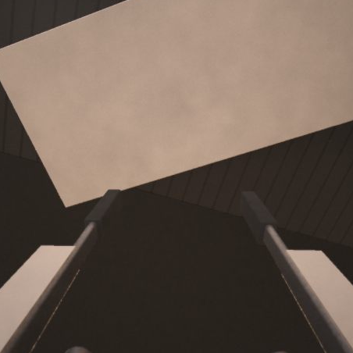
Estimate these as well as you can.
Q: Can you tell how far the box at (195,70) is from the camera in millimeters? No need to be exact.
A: 148 millimeters
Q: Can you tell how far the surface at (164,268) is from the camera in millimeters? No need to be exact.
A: 1111 millimeters
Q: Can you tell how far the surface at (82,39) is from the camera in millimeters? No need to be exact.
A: 142 millimeters
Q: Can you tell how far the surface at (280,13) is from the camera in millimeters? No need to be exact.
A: 135 millimeters
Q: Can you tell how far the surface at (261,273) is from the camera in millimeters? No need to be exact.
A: 1114 millimeters
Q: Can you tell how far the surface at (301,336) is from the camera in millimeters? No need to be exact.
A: 1260 millimeters
